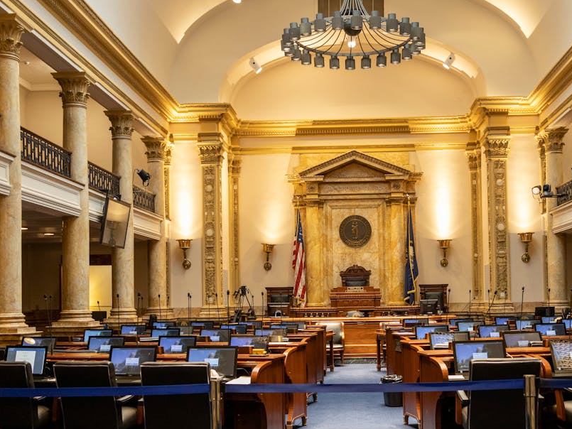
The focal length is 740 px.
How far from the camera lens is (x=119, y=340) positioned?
10200 mm

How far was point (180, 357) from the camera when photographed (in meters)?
8.32

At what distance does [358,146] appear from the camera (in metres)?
24.8

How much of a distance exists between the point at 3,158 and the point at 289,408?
668cm

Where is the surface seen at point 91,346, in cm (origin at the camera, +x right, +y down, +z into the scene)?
(-257, 176, 992)

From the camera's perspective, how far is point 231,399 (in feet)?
22.1

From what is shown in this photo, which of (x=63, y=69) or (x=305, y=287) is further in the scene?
(x=305, y=287)

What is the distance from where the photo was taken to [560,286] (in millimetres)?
20611

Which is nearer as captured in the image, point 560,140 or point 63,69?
point 63,69

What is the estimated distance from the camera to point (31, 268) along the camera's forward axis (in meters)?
24.0

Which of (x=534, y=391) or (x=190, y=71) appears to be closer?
(x=534, y=391)

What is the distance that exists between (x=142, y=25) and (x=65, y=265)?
661cm

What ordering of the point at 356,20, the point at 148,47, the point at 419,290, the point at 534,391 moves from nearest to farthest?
the point at 534,391
the point at 356,20
the point at 148,47
the point at 419,290

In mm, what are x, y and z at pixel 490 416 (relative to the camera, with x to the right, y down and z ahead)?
(1588, 1570, 5598)

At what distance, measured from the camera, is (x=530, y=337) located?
9.21m

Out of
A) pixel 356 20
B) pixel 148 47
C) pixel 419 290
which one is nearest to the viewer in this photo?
pixel 356 20

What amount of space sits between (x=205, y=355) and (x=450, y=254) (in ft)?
59.6

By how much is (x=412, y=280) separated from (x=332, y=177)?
4.31 metres

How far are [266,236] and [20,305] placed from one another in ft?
41.5

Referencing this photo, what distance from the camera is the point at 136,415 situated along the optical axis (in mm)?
6466

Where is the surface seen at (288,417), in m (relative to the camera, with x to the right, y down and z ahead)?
(0.02, 2.25, 8.10)

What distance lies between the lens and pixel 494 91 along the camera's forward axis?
2189 cm

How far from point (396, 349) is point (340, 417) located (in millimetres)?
2396
